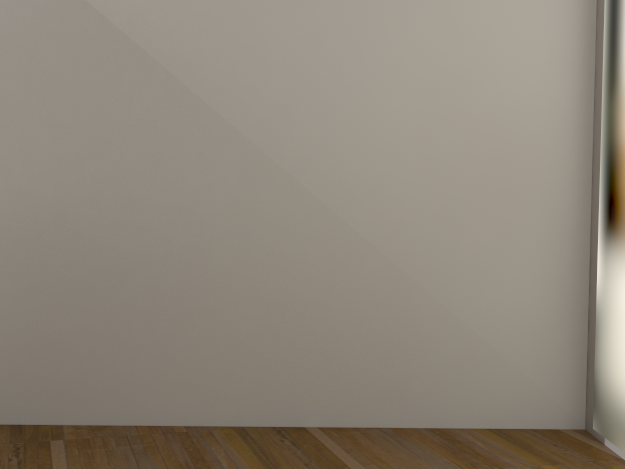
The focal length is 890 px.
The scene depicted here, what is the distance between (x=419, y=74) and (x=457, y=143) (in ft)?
1.27

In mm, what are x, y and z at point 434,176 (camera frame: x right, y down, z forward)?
(599, -284, 4395)

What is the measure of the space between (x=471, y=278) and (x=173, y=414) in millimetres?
1622

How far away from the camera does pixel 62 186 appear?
4.30m

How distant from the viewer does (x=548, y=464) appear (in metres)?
3.93

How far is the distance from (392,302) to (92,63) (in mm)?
1877

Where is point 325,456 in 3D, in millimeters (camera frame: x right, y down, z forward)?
(55, 985, 3969)

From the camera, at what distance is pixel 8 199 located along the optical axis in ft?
14.1

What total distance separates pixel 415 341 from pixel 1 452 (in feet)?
6.59

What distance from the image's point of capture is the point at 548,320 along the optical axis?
14.7 ft

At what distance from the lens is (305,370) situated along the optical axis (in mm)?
4418

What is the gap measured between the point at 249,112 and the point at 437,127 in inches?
36.4

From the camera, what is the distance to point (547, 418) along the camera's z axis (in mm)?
4494

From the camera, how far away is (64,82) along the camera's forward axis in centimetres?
428

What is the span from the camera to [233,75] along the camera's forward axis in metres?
4.32

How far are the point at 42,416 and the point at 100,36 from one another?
189 cm

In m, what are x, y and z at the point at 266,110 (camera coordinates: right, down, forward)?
(-0.22, -0.61, 4.34)

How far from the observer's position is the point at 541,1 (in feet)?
14.4
